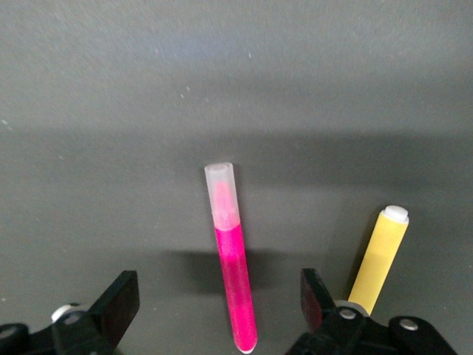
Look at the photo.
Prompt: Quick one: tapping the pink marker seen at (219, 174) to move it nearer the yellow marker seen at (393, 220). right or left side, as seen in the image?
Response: left

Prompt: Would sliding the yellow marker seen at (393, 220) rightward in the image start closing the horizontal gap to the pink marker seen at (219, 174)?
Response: no

